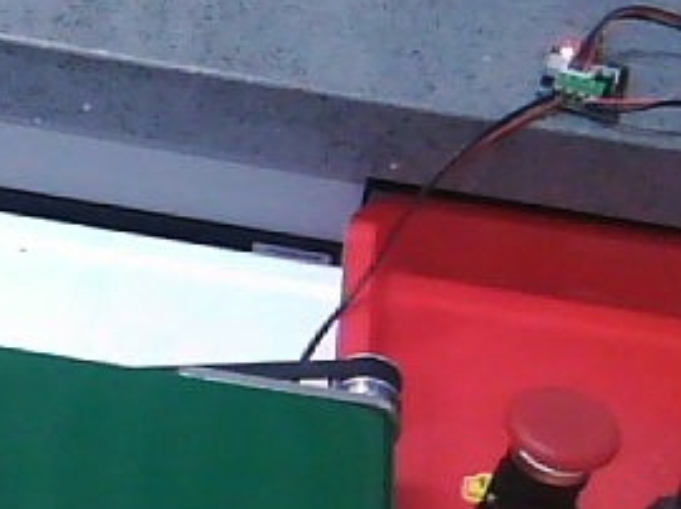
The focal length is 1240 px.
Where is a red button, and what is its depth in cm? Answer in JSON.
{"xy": [558, 427], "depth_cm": 41.7}
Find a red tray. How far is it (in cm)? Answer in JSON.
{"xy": [495, 301], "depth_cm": 58.3}
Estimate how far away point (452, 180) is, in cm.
54.5
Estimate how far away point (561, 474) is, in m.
0.414
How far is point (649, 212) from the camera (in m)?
0.539
